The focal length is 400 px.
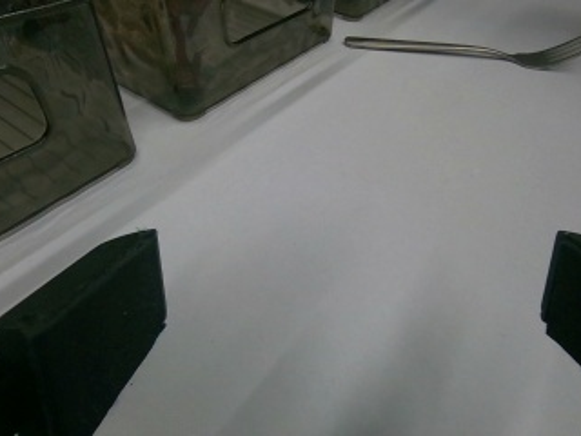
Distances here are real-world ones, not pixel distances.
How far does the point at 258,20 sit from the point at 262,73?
0.03 meters

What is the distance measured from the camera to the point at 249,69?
0.797 feet

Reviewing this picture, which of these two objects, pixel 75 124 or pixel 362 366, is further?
pixel 75 124

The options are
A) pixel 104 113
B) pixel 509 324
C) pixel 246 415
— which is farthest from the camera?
pixel 104 113

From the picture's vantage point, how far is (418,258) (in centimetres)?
17.1

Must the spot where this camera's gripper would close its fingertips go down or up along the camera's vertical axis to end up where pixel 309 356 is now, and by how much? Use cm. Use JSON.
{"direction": "down", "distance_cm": 4.2}

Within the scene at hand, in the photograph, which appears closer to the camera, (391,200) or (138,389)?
(138,389)

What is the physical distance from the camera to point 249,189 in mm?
194

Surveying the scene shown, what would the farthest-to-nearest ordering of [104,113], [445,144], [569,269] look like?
1. [445,144]
2. [104,113]
3. [569,269]

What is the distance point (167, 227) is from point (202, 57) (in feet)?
0.31

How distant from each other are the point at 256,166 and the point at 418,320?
0.358ft

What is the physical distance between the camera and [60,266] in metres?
0.16

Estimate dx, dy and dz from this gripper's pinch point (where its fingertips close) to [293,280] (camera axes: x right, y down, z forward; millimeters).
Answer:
(-16, 18, 49)

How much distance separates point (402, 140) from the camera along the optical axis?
224 millimetres

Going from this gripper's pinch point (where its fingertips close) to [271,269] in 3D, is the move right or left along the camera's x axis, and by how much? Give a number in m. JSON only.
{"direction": "left", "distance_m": 0.025}

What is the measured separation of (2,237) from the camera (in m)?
0.17

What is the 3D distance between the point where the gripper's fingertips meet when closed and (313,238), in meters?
0.06

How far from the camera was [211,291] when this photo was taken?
0.16 m

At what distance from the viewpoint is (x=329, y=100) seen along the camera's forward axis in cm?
24.6

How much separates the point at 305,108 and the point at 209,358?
0.519ft

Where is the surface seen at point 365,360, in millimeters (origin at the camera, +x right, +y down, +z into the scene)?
(27, 52, 141)

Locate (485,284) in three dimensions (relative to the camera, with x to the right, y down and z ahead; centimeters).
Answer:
(8.4, 2.9, 16.3)

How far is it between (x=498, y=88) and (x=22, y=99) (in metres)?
0.28

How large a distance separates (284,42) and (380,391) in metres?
0.21

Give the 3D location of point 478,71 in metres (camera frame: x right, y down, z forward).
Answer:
(0.139, -0.108, 0.280)

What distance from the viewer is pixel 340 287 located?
160 millimetres
